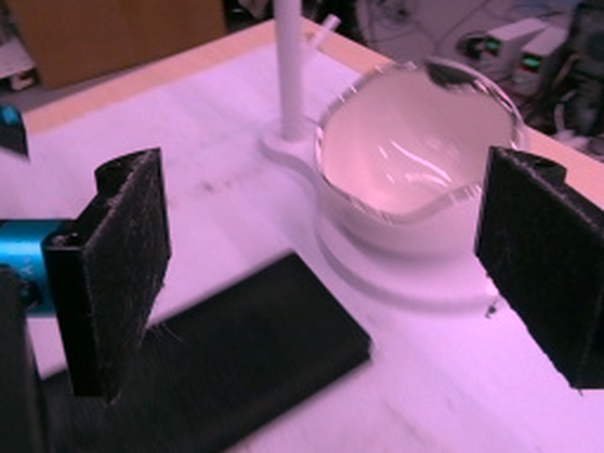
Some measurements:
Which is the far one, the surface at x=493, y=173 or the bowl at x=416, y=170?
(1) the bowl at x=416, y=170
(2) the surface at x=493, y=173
1
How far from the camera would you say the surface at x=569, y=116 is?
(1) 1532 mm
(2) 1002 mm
1
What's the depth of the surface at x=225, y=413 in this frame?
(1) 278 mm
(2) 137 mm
1
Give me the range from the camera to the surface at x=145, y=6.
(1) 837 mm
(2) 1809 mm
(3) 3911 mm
2
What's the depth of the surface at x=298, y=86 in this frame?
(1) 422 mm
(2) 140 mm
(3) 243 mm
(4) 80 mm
1
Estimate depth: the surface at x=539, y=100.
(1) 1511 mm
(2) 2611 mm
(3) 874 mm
1
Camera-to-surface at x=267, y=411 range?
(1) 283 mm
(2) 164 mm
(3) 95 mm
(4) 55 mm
1
